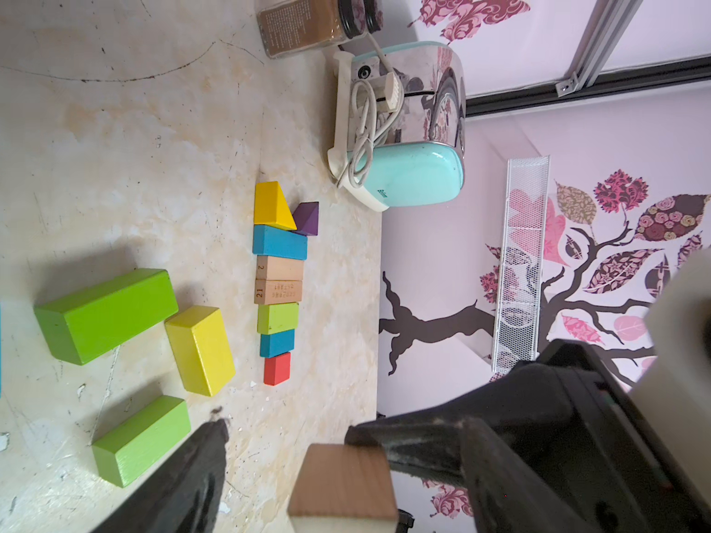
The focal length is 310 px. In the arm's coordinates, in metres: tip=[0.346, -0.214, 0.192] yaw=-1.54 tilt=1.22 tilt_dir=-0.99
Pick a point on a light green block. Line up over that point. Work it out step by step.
Light green block: pixel (130, 449)
Spot straight below the gripper: (33, 372)
Gap right in the image ≈ 0.037 m
Gap up in the image ≈ -0.051 m
Image right, in the arm's axes = (cos(yaw), sin(yaw)) = (cos(-1.54), sin(-1.54)) = (0.031, -1.000)
Image up, in the arm's axes = (-sin(yaw), cos(yaw)) = (1.000, 0.031)
Move = gap right × image right + gap up × image up = 0.037 × (0.031, -1.000) + (-0.051) × (1.000, 0.031) = (-0.050, -0.039) m
Goal = tip + move = (0.346, -0.214) + (-0.050, -0.039) = (0.296, -0.253) m
Distance to move = √((-0.050)² + (-0.039)²) = 0.063 m
Already lined up (within 0.02 m)? 0.063 ≥ 0.02, so no
